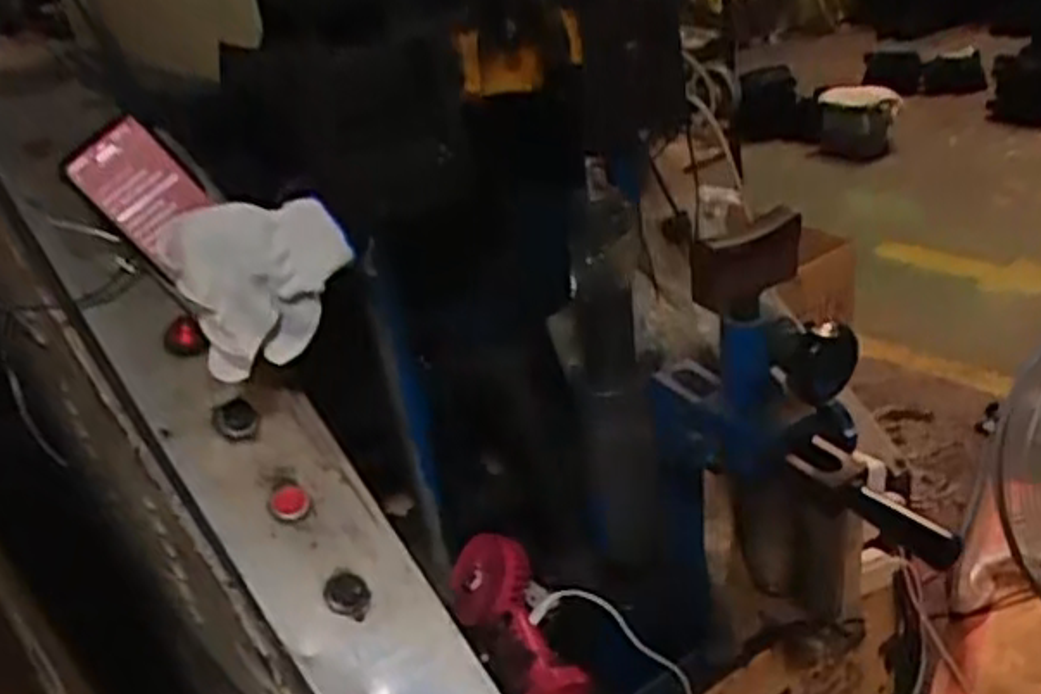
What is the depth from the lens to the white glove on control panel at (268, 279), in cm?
74.2
